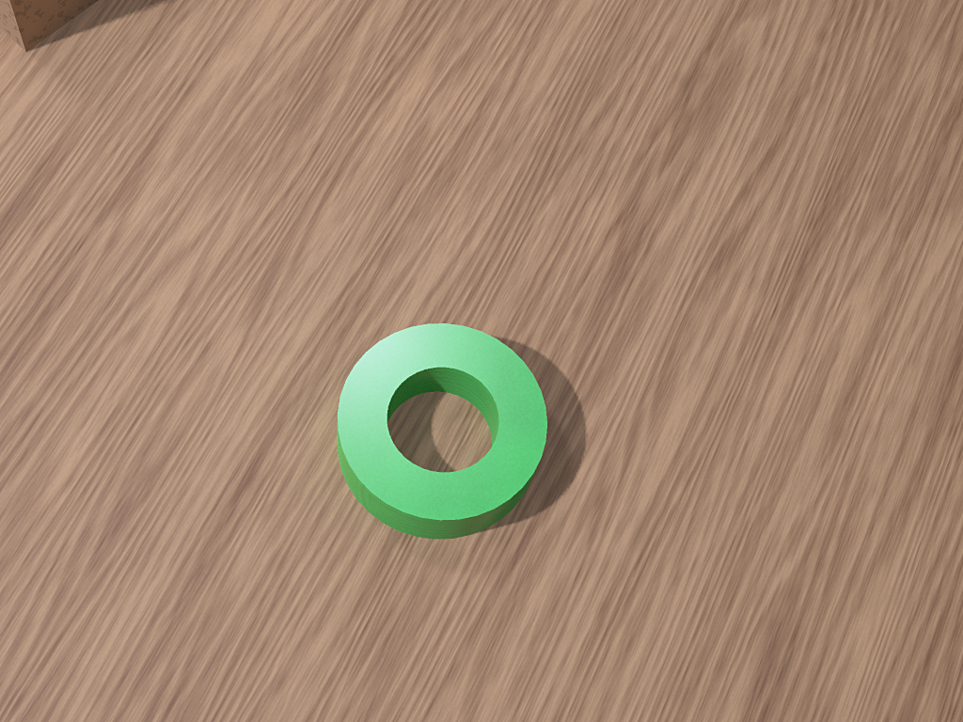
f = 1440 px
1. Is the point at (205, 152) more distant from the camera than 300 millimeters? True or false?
True.
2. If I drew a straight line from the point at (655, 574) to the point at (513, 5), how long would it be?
Roughly 202 millimeters.
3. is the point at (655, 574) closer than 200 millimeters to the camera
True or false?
False.
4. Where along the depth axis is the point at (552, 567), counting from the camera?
Roughly 415 millimeters.
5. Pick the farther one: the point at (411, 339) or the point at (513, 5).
The point at (513, 5).
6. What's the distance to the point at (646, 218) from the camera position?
Roughly 464 millimeters.
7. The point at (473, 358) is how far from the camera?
Roughly 418 millimeters.
